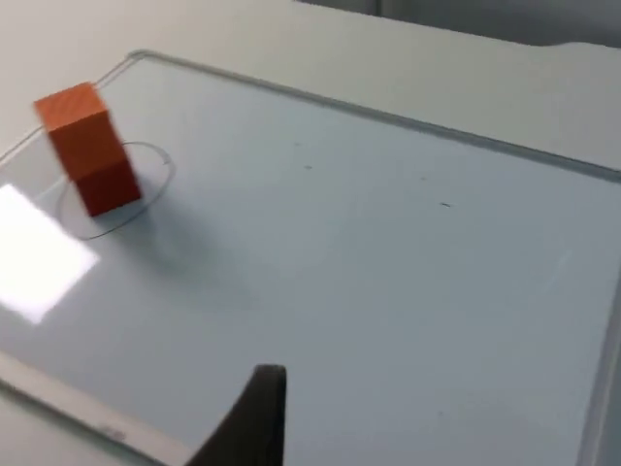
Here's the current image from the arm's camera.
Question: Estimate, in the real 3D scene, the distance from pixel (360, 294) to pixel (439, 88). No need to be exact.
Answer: 12 inches

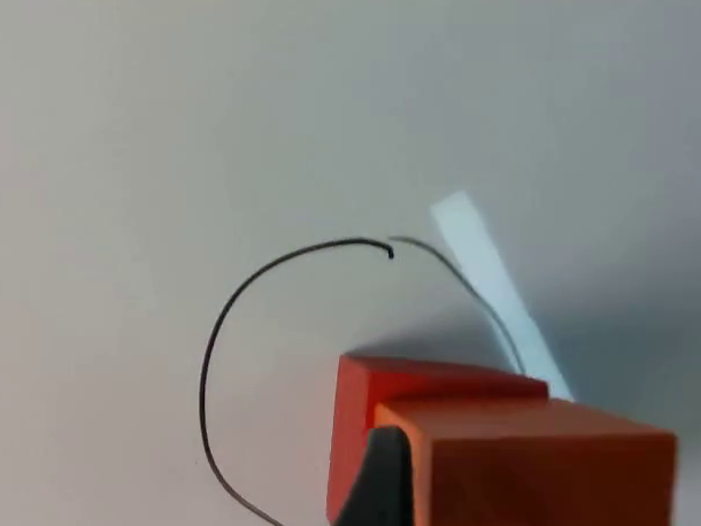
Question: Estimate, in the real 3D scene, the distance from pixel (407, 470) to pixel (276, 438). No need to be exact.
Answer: 5 inches

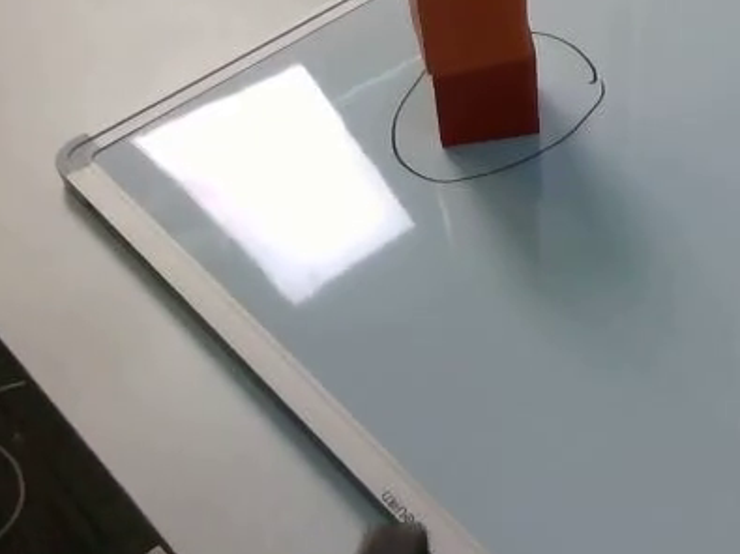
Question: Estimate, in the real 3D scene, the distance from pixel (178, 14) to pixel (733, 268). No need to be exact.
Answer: 15 inches

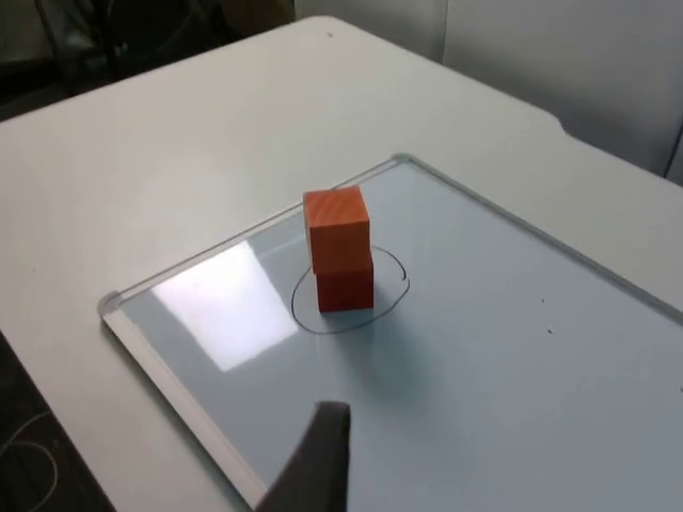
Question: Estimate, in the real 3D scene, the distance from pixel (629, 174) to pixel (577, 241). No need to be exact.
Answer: 6 inches

